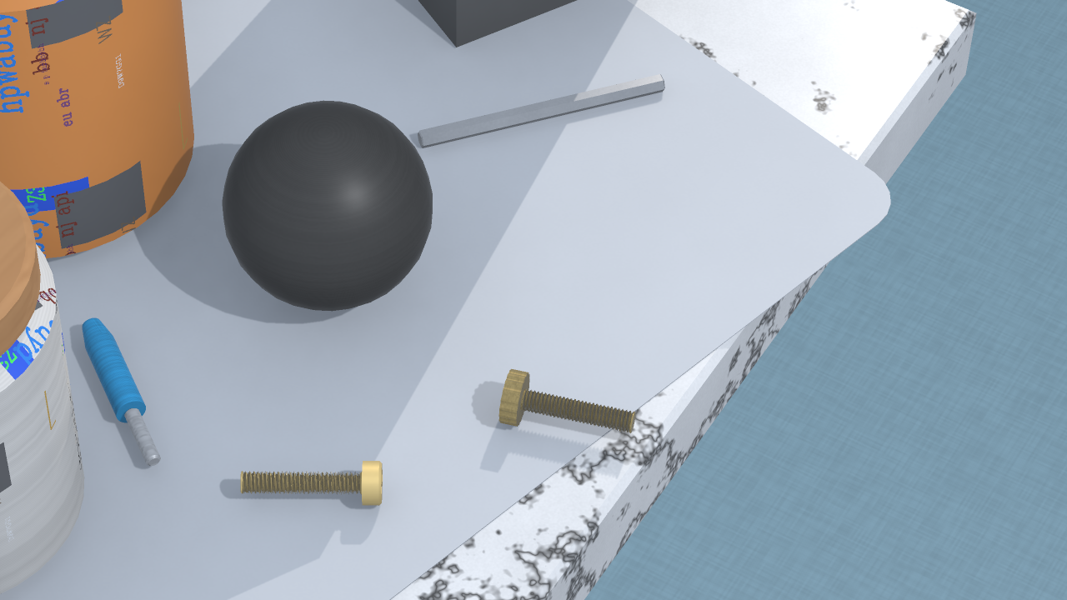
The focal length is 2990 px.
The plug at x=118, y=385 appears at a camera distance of 0.78 meters.
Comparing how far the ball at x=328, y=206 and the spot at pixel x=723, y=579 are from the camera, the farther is the spot at pixel x=723, y=579.
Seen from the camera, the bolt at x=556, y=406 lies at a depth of 0.78 meters.
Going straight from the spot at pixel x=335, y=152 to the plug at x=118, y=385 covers 0.08 meters.
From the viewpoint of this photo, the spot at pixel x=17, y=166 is 0.78 meters away.
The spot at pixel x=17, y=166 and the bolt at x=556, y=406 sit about 0.15 meters from each other.
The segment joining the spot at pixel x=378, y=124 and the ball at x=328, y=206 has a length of 0.03 meters.
